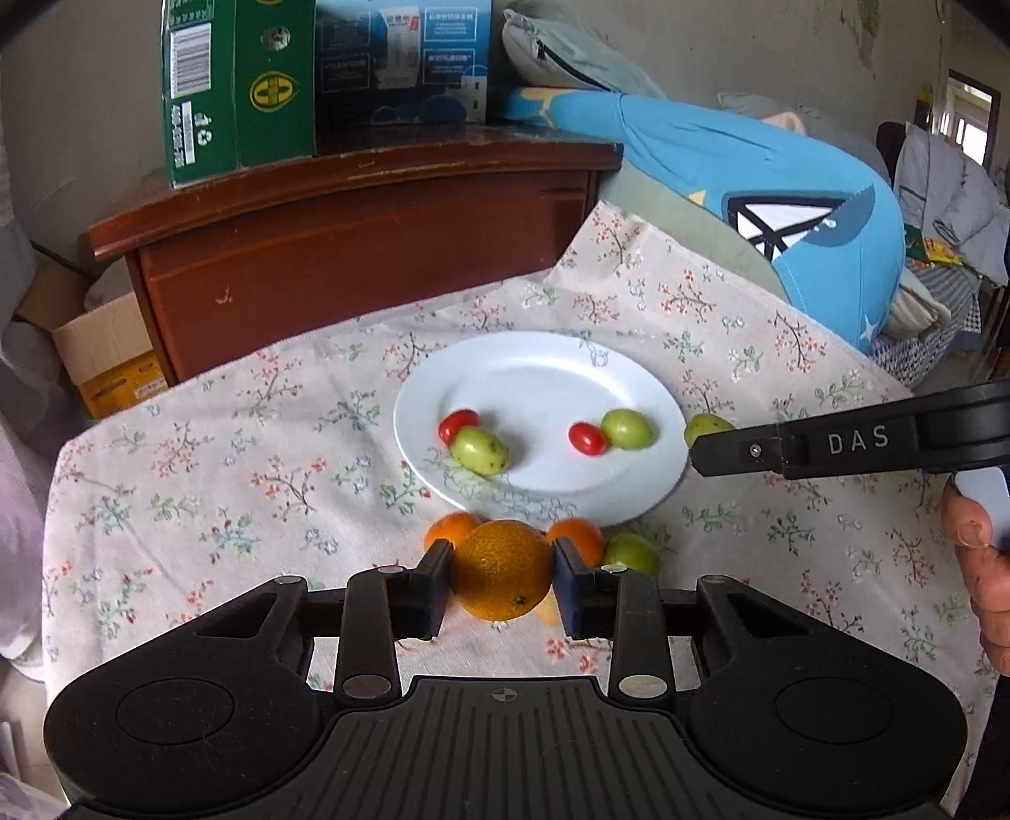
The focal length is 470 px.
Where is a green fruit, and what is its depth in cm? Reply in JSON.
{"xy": [475, 448], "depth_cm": 27.9}
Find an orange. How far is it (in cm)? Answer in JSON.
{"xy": [503, 565], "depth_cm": 13.1}
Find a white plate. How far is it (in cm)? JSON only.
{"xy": [531, 385], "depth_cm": 36.7}
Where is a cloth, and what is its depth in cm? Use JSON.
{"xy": [264, 468], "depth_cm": 29.2}
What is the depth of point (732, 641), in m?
0.069
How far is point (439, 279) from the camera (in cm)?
43.4
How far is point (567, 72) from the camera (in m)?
0.430
